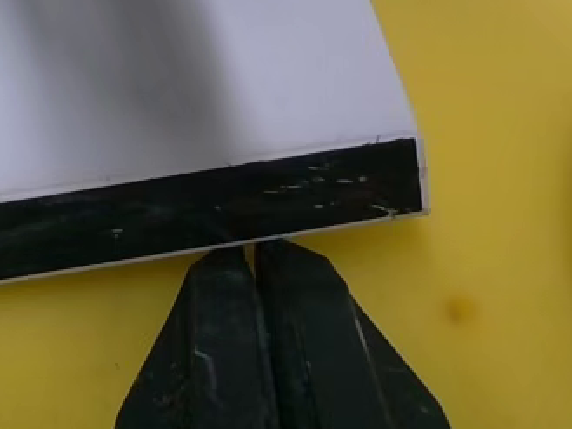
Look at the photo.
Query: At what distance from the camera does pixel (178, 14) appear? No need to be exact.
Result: It's about 11 centimeters away.
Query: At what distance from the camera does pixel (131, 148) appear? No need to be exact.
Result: It's about 10 centimeters away.
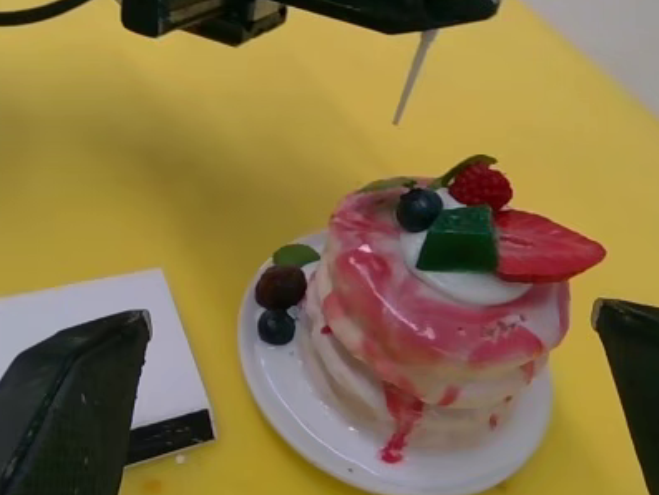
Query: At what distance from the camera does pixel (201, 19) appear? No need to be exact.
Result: It's about 19 centimeters away.
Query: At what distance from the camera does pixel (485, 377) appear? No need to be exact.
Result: It's about 19 centimeters away.
